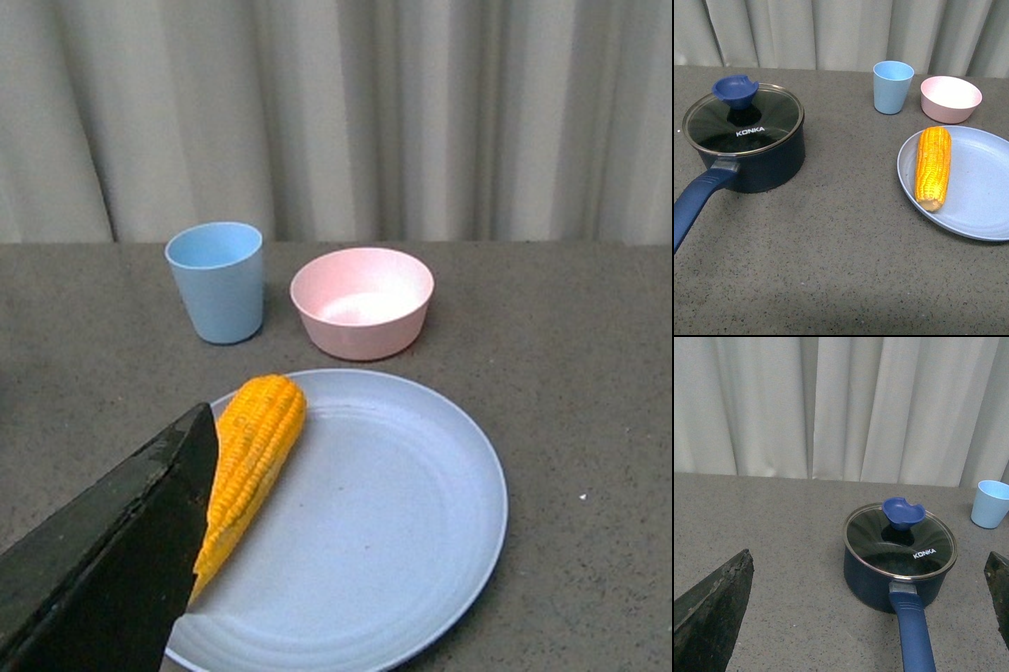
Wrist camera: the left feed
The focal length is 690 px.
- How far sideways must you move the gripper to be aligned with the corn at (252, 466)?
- 4.4 in to the left
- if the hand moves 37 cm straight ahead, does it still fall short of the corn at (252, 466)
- Nope
